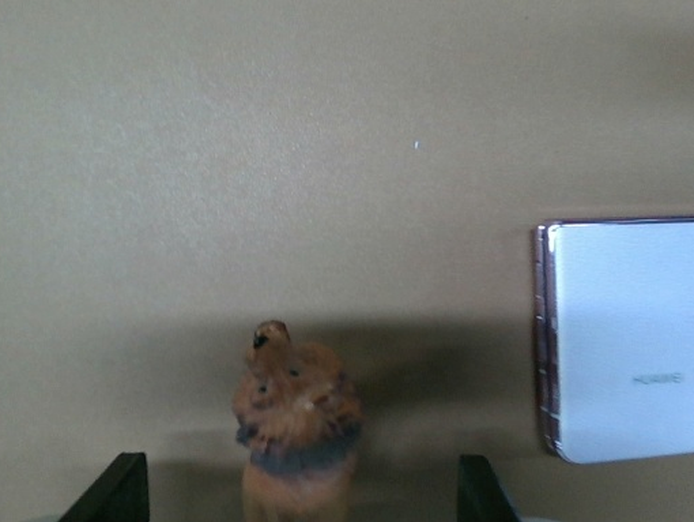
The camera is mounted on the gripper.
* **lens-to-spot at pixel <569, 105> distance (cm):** 19.9
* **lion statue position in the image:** <294, 446>
